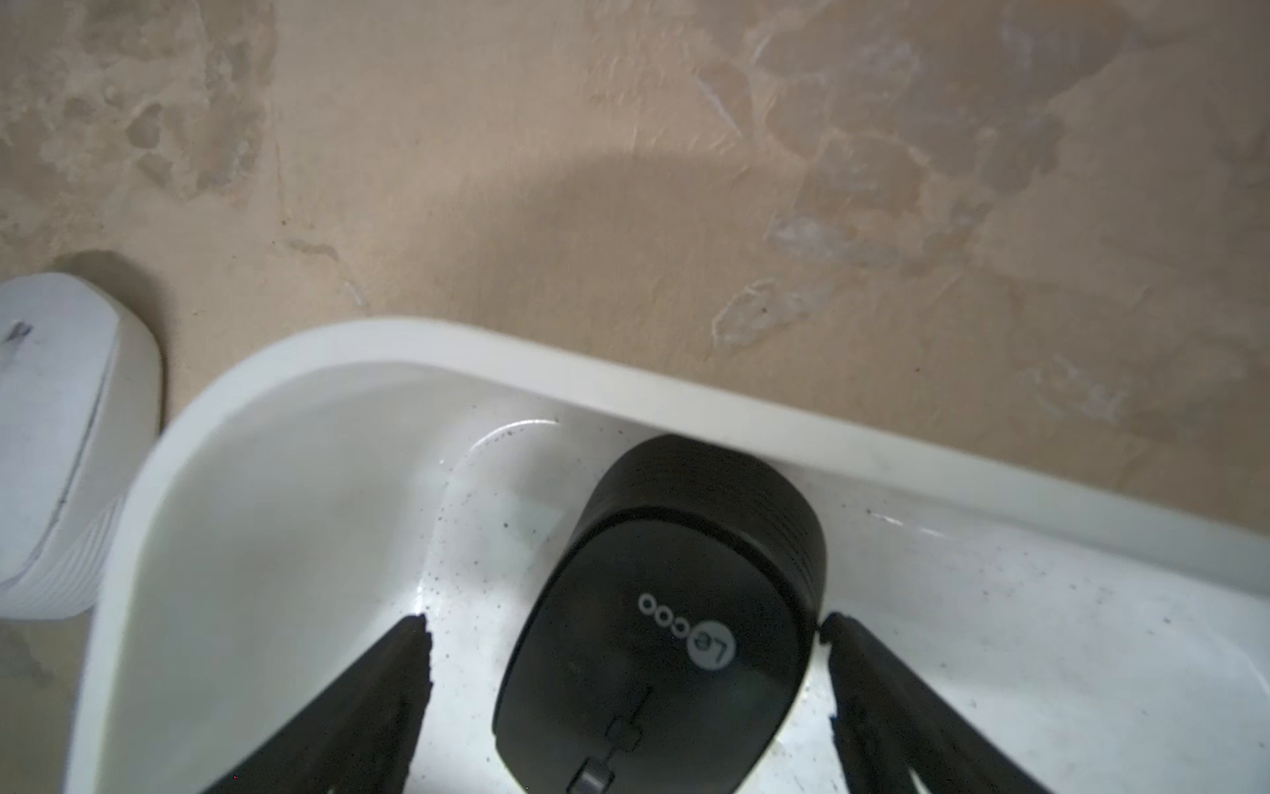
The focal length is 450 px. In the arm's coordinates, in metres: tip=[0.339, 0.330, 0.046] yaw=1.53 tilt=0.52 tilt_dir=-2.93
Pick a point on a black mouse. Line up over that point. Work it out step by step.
Black mouse: pixel (663, 646)
Where the gripper would land: (630, 647)
Error right in the picture ~ 0.008 m
Error up in the picture ~ 0.004 m
Picture right, in the arm's axes = (cos(yaw), sin(yaw)) = (cos(1.53), sin(1.53)) = (0.041, 0.999)
Picture up, in the arm's axes = (-sin(yaw), cos(yaw)) = (-0.999, 0.041)
Move = error right * picture right + error up * picture up = 0.008 * (0.041, 0.999) + 0.004 * (-0.999, 0.041) = (-0.004, 0.008) m
New position = tip + move = (0.339, 0.330) + (-0.004, 0.008) = (0.335, 0.338) m
Distance to move = sqrt((-0.004)**2 + 0.008**2) = 0.009 m
Lined up to begin with (within 0.02 m)? 0.009 < 0.02, so yes
